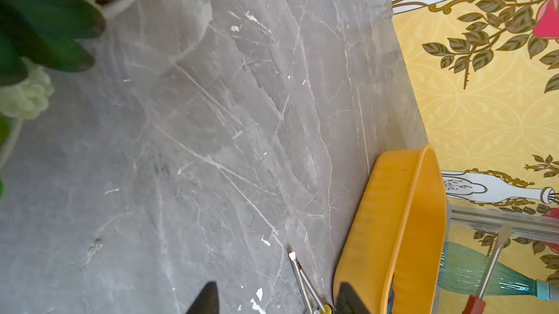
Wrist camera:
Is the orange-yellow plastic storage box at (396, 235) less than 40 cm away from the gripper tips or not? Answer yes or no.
yes
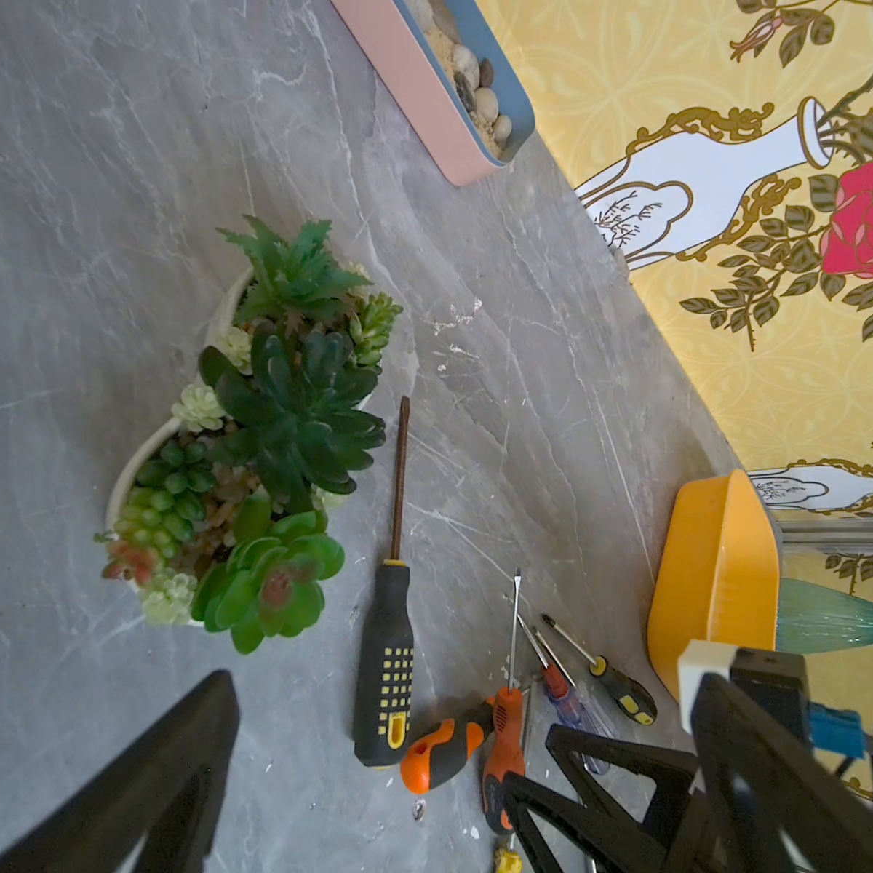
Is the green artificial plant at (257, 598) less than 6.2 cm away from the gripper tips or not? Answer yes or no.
no
